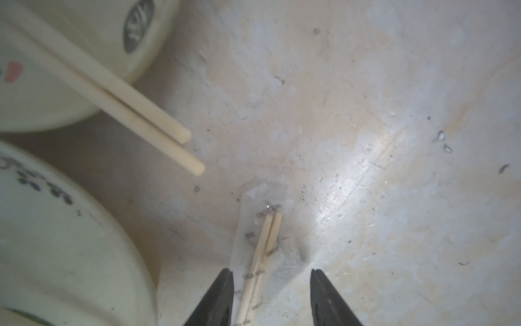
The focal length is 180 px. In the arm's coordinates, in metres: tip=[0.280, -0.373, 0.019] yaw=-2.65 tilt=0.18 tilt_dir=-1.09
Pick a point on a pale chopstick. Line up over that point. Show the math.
Pale chopstick: pixel (149, 107)
Going straight down, the gripper lands at: (267, 268)
Offset right in the picture ≈ -0.038 m
Offset up in the picture ≈ 0.078 m
Picture right, in the arm's axes = (cos(yaw), sin(yaw)) = (cos(-2.65), sin(-2.65)) = (-0.882, -0.472)
Picture up, in the arm's axes = (-sin(yaw), cos(yaw)) = (0.472, -0.882)
Move = offset right × picture right + offset up × picture up = -0.038 × (-0.882, -0.472) + 0.078 × (0.472, -0.882) = (0.070, -0.051) m
New position = tip + move = (0.280, -0.373) + (0.070, -0.051) = (0.350, -0.424) m
Distance to move = √(0.070² + (-0.051)²) = 0.087 m
Lined up to begin with (within 0.02 m)? 0.087 ≥ 0.02, so no
